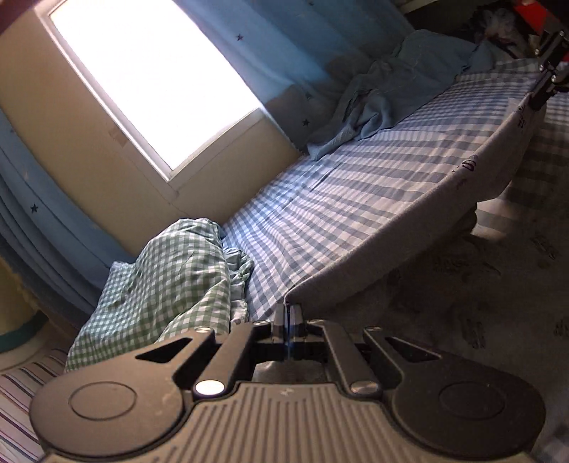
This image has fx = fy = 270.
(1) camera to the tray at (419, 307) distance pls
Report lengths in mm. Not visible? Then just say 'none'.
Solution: none
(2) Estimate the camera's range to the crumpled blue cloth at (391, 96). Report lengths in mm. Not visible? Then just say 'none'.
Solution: Roughly 844 mm from the viewpoint.
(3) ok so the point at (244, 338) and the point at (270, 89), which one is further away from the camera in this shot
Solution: The farther one is the point at (270, 89).
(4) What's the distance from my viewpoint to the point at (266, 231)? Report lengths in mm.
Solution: The point at (266, 231) sits about 758 mm away.
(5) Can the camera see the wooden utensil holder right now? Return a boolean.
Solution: False
